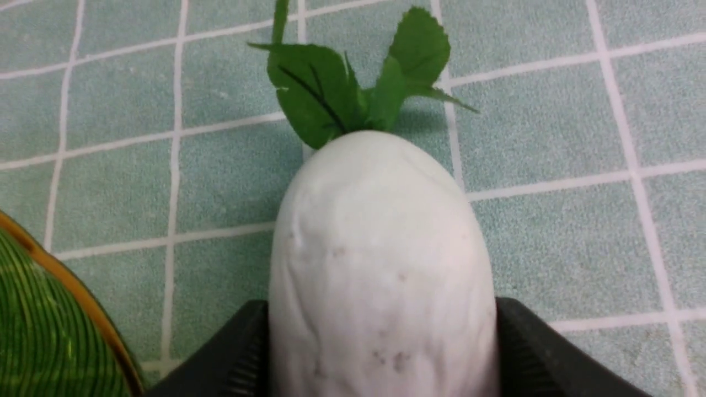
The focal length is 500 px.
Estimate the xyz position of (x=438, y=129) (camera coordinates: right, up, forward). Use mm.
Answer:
(23, 24, 153)

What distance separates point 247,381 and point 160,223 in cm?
8.9

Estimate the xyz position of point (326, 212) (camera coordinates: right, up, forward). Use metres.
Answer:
(-0.007, -0.001, 0.098)

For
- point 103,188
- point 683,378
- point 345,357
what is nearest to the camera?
point 345,357

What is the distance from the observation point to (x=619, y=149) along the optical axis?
0.460 feet

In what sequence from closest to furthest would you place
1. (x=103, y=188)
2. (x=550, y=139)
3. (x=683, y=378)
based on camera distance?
(x=683, y=378)
(x=550, y=139)
(x=103, y=188)

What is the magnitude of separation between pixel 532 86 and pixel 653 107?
3.3 cm

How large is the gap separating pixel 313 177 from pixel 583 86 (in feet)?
0.300

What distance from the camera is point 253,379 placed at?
0.097 metres

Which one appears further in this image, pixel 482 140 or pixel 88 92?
pixel 88 92

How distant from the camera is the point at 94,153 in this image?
17.8 centimetres

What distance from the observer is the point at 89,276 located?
163 millimetres

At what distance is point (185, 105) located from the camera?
0.577 ft

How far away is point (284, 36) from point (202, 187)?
2.38 inches

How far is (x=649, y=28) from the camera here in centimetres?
14.9

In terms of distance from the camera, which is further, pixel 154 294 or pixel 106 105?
pixel 106 105

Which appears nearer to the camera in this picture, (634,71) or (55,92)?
(634,71)

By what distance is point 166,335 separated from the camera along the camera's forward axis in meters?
0.152

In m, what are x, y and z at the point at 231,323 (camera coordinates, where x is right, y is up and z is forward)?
(-0.027, -0.024, 0.102)

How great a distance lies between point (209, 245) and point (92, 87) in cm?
8.2

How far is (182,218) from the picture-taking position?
164 mm

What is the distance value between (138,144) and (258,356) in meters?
0.108

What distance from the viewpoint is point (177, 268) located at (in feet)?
0.519
